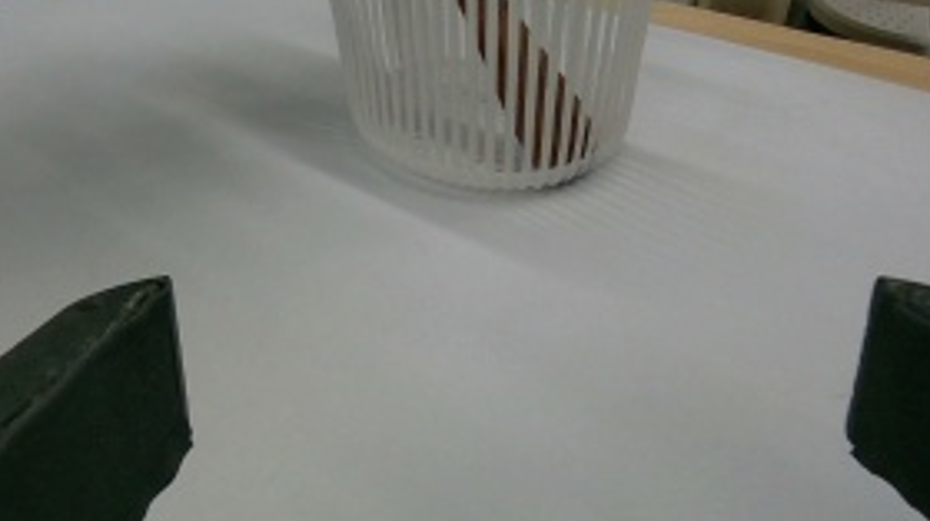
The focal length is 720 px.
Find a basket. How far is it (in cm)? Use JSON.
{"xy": [493, 34], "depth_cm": 24.9}
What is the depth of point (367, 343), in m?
0.233
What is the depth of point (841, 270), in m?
0.251
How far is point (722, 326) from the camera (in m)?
0.232
